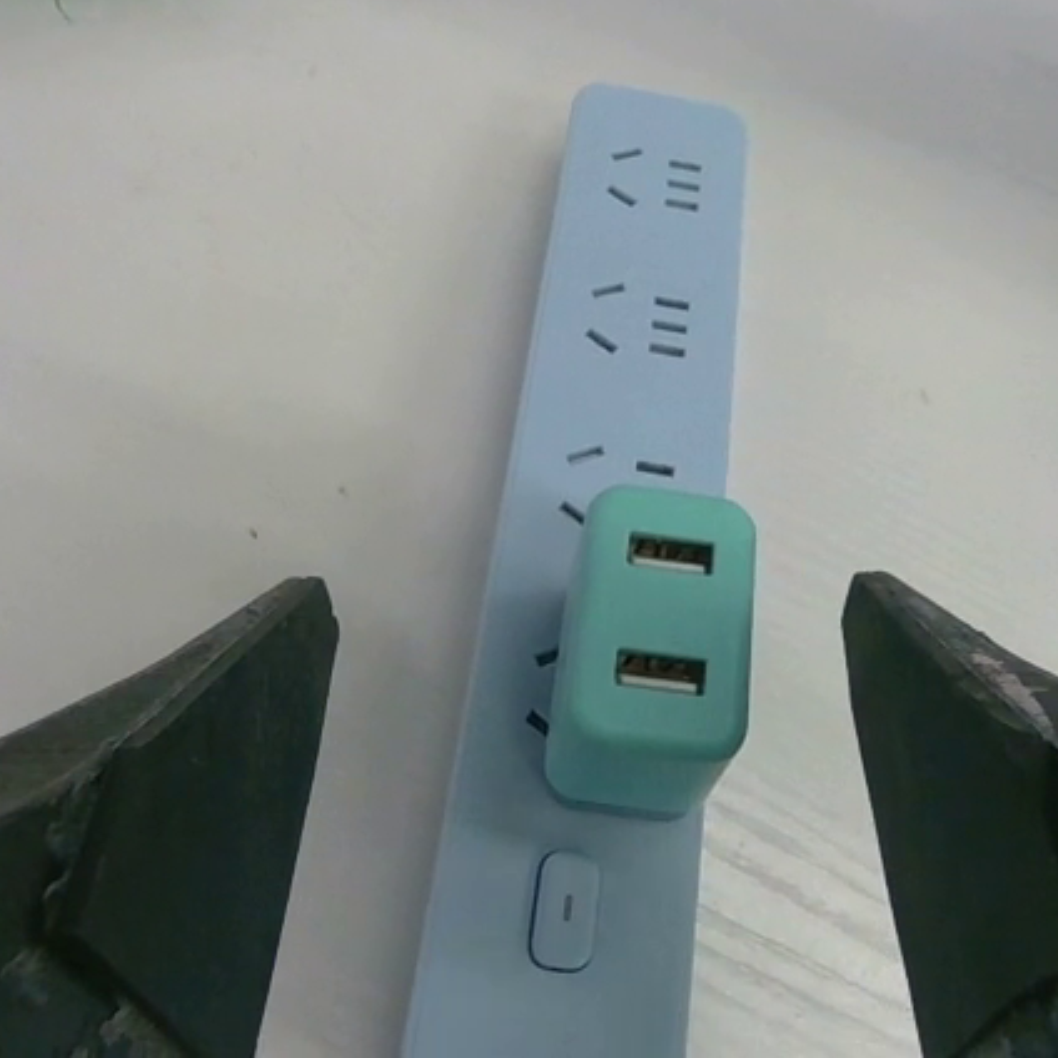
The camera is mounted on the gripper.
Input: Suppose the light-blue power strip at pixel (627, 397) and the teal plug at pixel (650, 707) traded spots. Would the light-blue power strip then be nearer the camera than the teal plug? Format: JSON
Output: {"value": "yes"}
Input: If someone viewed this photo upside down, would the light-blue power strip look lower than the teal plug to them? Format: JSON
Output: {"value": "yes"}
